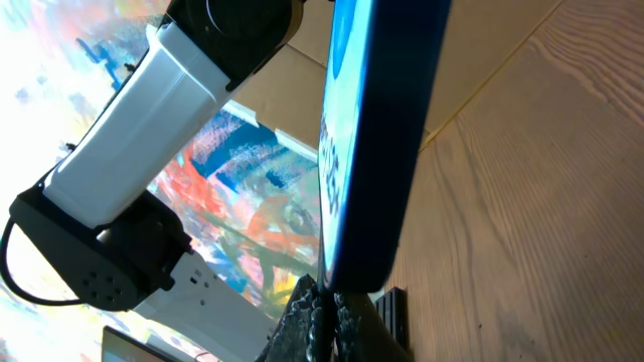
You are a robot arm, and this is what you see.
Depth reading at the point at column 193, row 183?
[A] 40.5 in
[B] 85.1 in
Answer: [A] 40.5 in
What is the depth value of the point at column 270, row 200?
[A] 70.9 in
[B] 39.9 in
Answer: [B] 39.9 in
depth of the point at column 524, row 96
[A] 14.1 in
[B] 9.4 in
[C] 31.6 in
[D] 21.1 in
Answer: [D] 21.1 in
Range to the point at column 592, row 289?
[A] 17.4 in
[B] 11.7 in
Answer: [B] 11.7 in
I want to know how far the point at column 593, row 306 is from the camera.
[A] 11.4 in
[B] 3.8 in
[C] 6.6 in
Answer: [A] 11.4 in
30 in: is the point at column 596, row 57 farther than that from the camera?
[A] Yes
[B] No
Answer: [B] No
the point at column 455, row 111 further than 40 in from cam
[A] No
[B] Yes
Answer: [A] No
